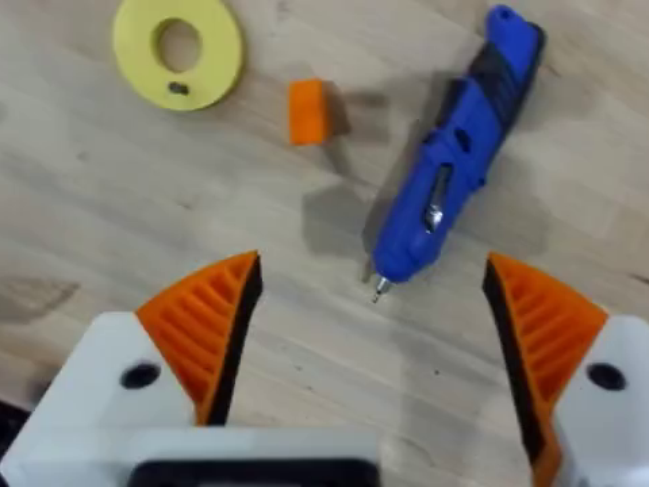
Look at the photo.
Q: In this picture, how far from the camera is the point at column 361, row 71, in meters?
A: 0.361m.
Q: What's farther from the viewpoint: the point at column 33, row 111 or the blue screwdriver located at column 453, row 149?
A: The point at column 33, row 111.
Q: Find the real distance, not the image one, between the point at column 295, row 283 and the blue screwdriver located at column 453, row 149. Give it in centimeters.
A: 16.8cm.
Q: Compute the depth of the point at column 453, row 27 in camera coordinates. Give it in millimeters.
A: 348mm.
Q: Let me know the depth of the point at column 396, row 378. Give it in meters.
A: 0.429m.
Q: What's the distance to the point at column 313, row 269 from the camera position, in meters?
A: 0.407m.
